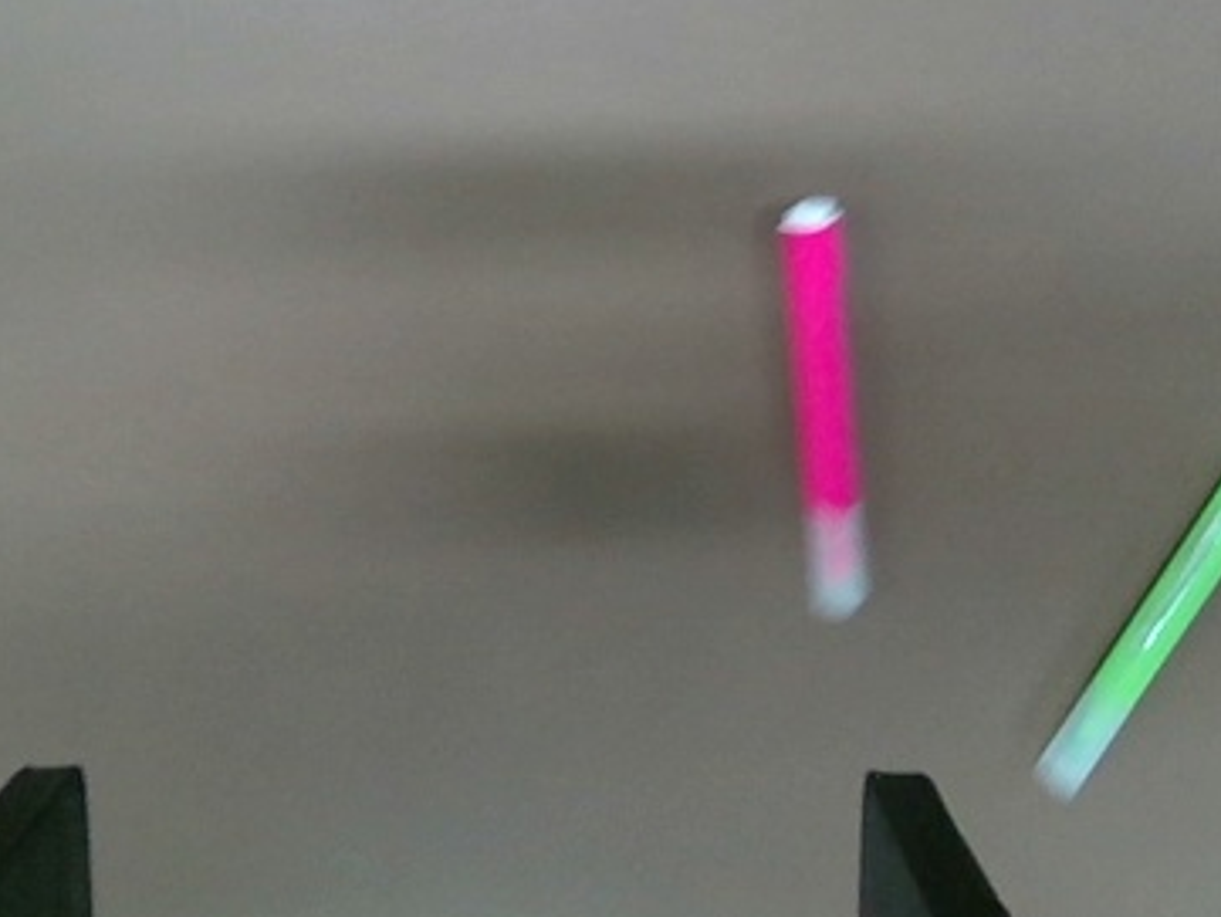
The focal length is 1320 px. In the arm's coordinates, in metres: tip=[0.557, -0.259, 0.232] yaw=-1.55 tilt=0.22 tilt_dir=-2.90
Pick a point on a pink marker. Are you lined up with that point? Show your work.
Pink marker: pixel (810, 231)
Spot straight below the gripper: (486, 281)
Error right in the picture ~ 0.095 m
Error up in the picture ~ 0.014 m
Picture right, in the arm's axes = (cos(yaw), sin(yaw)) = (cos(-1.55), sin(-1.55)) = (0.021, -1.000)
Picture up, in the arm's axes = (-sin(yaw), cos(yaw)) = (1.000, 0.021)
Move = error right * picture right + error up * picture up = 0.095 * (0.021, -1.000) + 0.014 * (1.000, 0.021) = (0.016, -0.095) m
Target = tip + move = (0.557, -0.259) + (0.016, -0.095) = (0.573, -0.354) m
Distance to move = sqrt(0.016**2 + (-0.095)**2) = 0.096 m
Lined up (within 0.02 m)? 0.096 >= 0.02, so no
